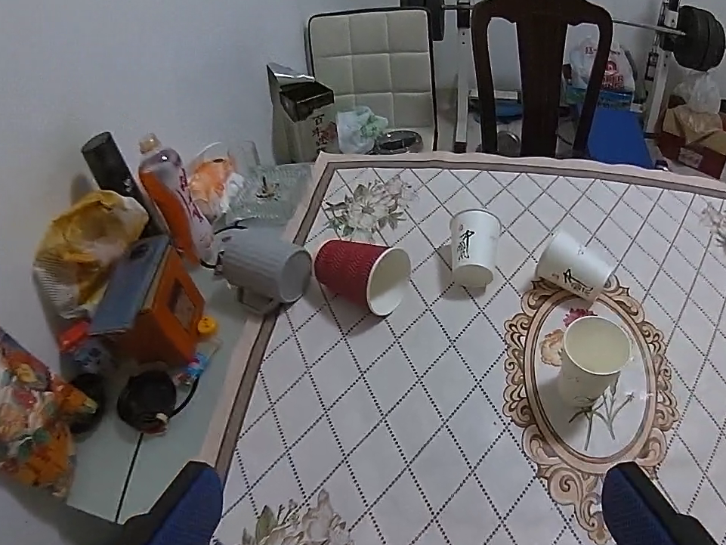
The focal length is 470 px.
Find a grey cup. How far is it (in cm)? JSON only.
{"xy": [269, 271], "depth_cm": 56.5}
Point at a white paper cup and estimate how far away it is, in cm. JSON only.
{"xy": [566, 264], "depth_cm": 55.6}
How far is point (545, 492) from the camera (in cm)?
44.2
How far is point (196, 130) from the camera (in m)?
0.818
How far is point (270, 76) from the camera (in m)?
1.093
